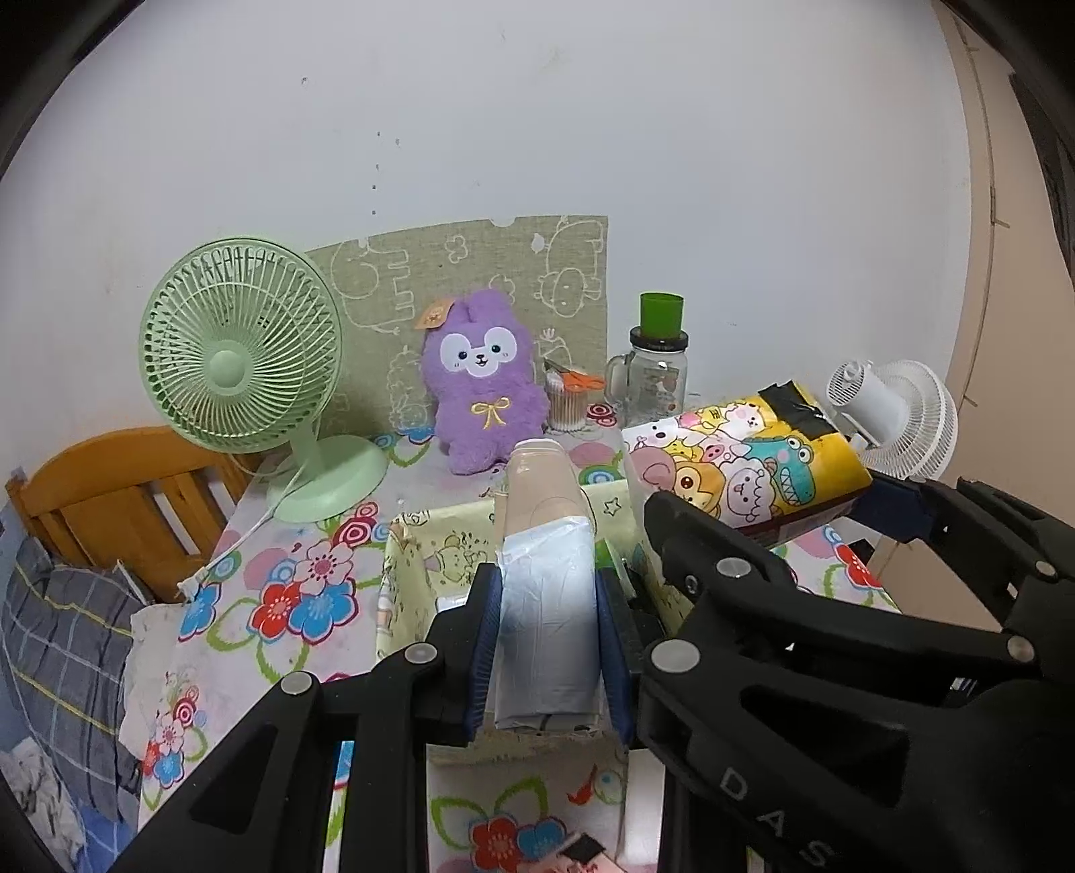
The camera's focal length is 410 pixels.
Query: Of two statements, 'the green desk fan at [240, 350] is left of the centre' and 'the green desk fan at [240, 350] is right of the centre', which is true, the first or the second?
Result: the first
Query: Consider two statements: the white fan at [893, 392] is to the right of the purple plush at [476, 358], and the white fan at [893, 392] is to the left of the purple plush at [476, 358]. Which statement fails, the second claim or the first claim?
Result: the second claim
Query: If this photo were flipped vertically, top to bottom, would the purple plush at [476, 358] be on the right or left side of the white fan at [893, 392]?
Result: left
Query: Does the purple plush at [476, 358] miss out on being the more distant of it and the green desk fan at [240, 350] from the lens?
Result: no
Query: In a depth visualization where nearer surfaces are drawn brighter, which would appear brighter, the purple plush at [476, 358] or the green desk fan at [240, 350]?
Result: the green desk fan
